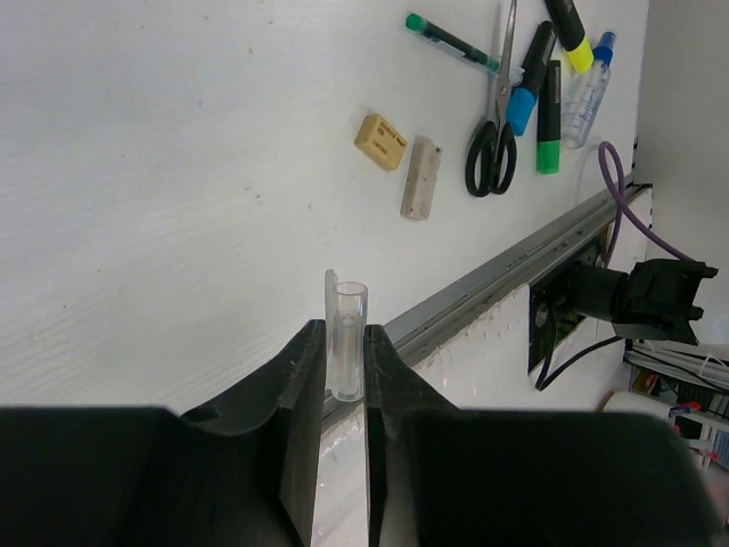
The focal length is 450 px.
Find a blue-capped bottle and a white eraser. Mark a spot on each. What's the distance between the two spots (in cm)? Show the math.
Blue-capped bottle: pixel (588, 86), depth ≈ 44.1 cm
White eraser: pixel (426, 154), depth ≈ 31.2 cm
Gap across the image ≈ 21.1 cm
Depth gap = 44.1 - 31.2 = 12.9 cm
Distance = sqrt(gap across the image^2 + depth gap^2) = sqrt(21.1^2 + 12.9^2) = 24.7 cm
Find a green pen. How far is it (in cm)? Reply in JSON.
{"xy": [416, 23], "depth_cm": 28.6}
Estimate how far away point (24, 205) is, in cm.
17.4
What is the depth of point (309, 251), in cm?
27.5
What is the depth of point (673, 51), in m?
0.640
